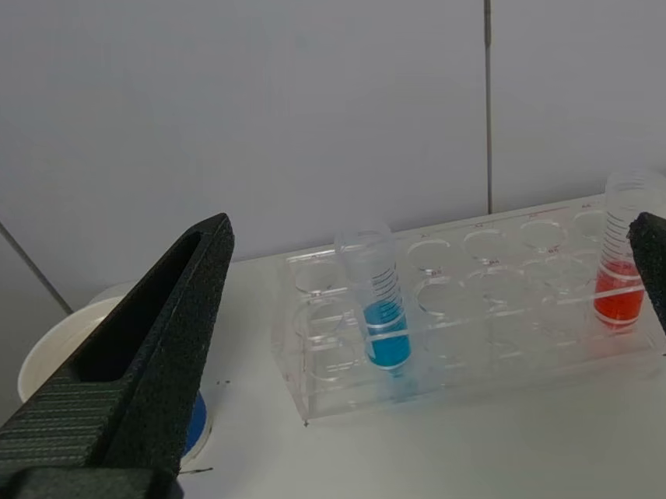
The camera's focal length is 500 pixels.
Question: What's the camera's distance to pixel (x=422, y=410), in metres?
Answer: It's roughly 0.323 metres from the lens.

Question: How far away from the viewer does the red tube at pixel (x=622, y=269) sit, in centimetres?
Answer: Looks like 27.4 centimetres.

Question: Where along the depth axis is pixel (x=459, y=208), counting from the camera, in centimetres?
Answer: That's 46.0 centimetres.

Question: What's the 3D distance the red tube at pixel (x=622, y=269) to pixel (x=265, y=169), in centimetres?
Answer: Just about 28.1 centimetres.

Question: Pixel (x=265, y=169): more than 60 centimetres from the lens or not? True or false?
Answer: False

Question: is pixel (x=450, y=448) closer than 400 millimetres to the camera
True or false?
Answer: True

